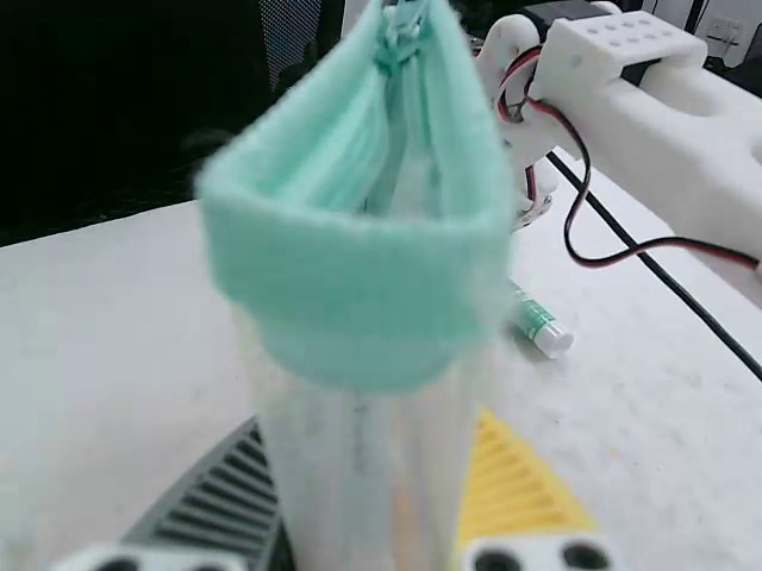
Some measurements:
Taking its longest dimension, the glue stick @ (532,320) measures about 4.3 cm.
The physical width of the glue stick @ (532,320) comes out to 2.0 cm.
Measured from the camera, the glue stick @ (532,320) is 33.0 cm away.
